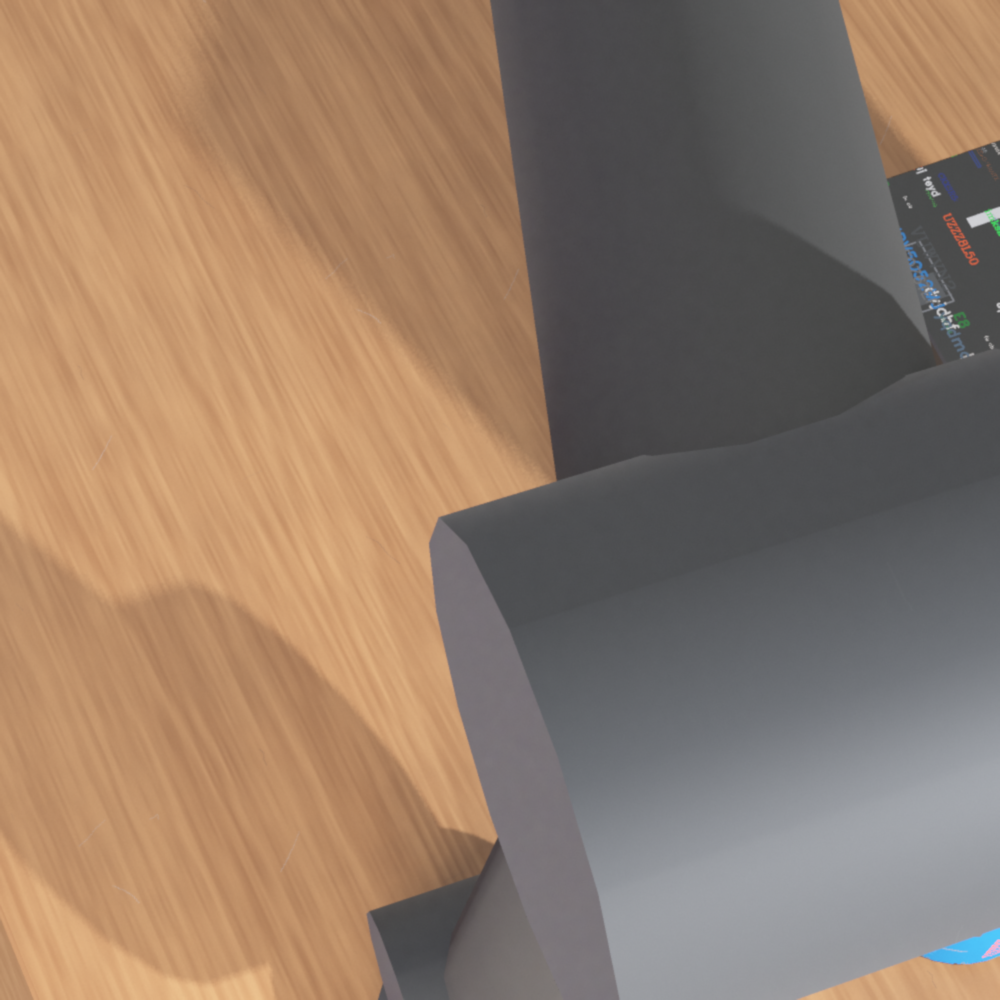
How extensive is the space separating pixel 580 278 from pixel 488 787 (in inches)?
3.15

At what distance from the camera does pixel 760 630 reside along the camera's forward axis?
281 mm

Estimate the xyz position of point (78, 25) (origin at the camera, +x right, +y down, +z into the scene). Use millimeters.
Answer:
(-189, -213, 991)

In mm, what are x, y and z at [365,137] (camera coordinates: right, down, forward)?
(-59, -159, 969)

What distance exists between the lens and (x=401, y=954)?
678mm

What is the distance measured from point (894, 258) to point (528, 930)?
17.3cm

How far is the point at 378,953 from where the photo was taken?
71.9 cm

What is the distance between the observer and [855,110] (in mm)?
361

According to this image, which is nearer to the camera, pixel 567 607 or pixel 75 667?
pixel 567 607

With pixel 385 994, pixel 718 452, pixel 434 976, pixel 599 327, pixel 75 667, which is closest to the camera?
pixel 718 452

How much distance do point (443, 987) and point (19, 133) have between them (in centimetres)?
46.7

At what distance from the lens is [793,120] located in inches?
13.62

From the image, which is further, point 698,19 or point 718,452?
point 698,19

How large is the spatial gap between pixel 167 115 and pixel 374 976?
1.289ft

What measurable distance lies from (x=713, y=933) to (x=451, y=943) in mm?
394

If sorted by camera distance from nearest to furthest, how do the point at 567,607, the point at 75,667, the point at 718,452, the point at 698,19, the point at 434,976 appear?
the point at 567,607 → the point at 718,452 → the point at 698,19 → the point at 434,976 → the point at 75,667

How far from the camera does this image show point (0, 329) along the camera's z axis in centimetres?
92.1

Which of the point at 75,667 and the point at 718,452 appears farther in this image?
the point at 75,667

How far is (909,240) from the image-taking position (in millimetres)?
749

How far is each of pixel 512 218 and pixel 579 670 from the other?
2.264 ft

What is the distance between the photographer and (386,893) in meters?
0.821

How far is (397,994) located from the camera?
68.8cm

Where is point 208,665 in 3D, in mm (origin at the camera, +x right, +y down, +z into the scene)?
(-113, 64, 859)
